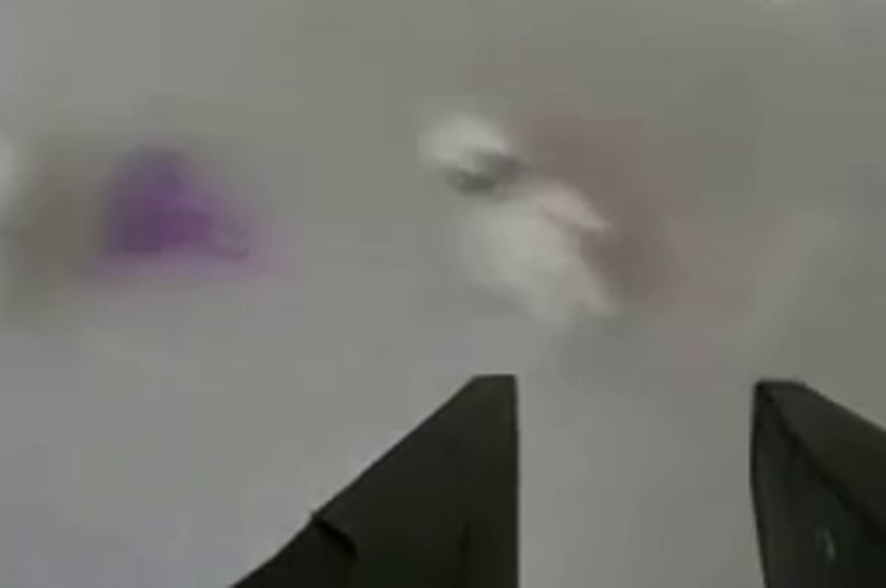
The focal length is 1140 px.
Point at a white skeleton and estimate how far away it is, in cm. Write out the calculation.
Pixel: (537, 225)
Edge pixels: (424, 148), (613, 310)
Size in the image = sqrt((613 - 424)^2 + (310 - 148)^2) = 249 px
True size: about 3.9 cm
Distance from the camera = focal length * true size / size in the image = 1140 * 3.9 / 249 = 17.9 cm
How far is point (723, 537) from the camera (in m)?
0.20
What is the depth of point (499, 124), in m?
0.18
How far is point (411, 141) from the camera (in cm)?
17.8
